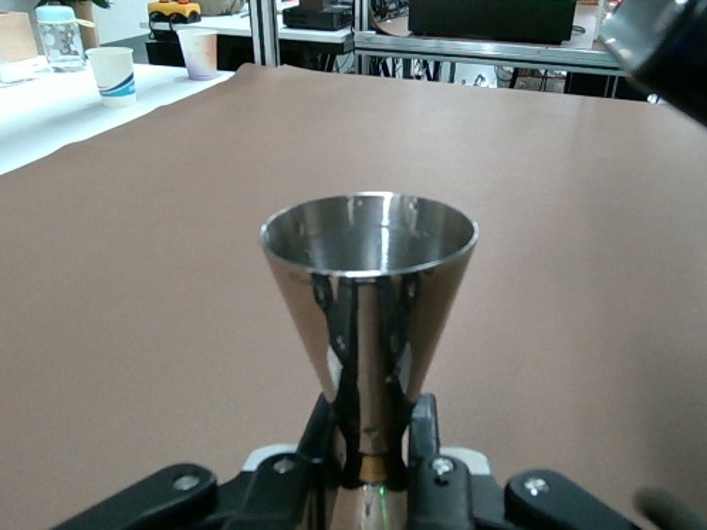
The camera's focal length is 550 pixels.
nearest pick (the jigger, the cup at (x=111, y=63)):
the jigger
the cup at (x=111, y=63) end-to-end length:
0.090 m
